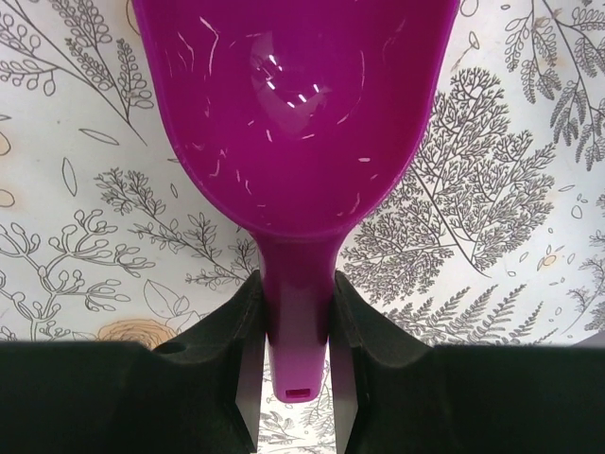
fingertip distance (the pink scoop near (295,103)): 82 millimeters
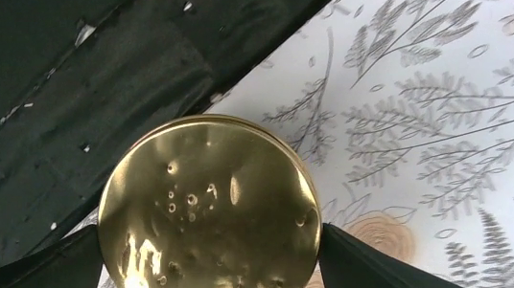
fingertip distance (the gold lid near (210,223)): 24 millimeters
